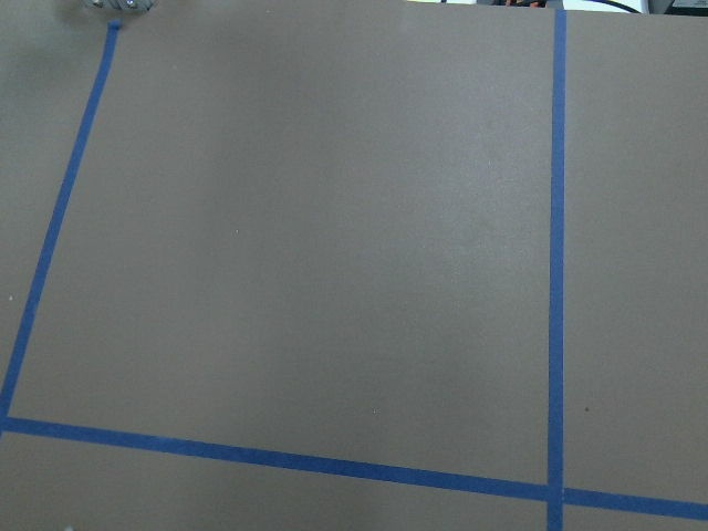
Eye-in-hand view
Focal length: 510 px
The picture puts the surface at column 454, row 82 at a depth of 44cm.
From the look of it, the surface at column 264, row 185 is 42cm from the camera.
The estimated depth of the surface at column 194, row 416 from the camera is 36cm.
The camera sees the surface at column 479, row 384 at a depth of 36cm.
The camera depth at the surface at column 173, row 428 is 36cm.
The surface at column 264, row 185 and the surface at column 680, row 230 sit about 32cm from each other.
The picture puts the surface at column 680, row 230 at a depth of 39cm.
